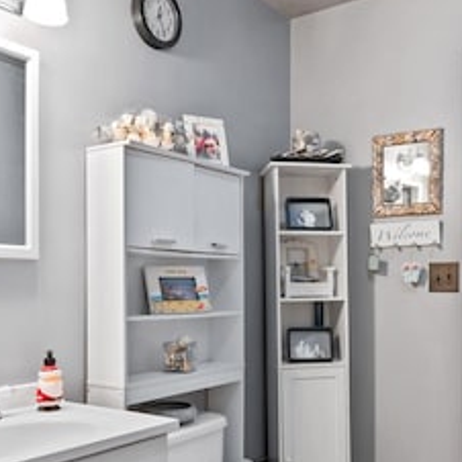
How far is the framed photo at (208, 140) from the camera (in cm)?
240.6
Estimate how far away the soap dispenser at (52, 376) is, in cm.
179.5
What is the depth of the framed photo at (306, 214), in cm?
275.2
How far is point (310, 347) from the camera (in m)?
2.73
